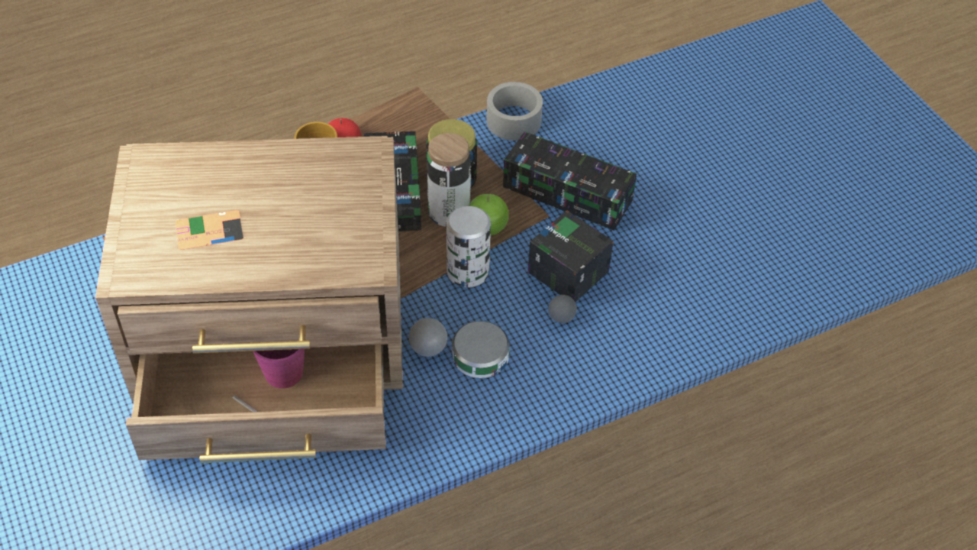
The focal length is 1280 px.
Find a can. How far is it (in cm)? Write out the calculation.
Pixel: (480, 349)
Edge pixels: (452, 349), (508, 349)
Span in pixels = 508 - 452 = 56 px
Real span ≈ 8.2 cm
Distance = focal length · real span / span in pixels = 1280 · 8.2 / 56 = 187.4 cm
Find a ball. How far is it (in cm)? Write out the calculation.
Pixel: (427, 337)
Edge pixels: (428, 318), (428, 356)
Span in pixels = 356 - 318 = 38 px
Real span ≈ 5.6 cm
Distance = focal length · real span / span in pixels = 1280 · 5.6 / 38 = 188.6 cm
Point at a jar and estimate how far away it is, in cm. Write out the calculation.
Pixel: (448, 176)
Edge pixels: (427, 179), (469, 179)
Span in pixels = 469 - 427 = 42 px
Real span ≈ 6.5 cm
Distance = focal length · real span / span in pixels = 1280 · 6.5 / 42 = 198.1 cm
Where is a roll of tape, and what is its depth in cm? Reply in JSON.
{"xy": [514, 98], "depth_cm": 222.8}
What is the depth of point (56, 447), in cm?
178.5
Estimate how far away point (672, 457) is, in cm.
285.4
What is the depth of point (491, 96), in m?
2.185
